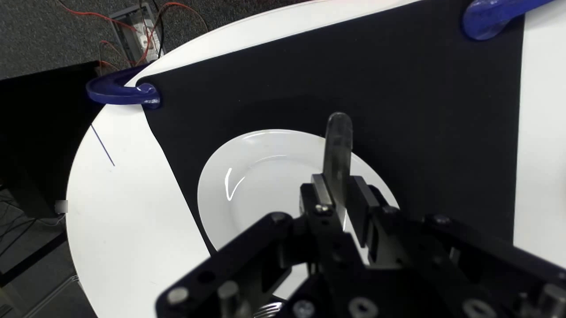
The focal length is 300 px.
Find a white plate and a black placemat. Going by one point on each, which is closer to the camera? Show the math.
White plate: at (258, 168), depth ≈ 34.1 cm
Black placemat: at (390, 66), depth ≈ 25.6 cm
Compare the depths: 25.6 < 34.1
Closer: black placemat
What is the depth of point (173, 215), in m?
0.448
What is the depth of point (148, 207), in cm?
45.9
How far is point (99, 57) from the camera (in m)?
1.305
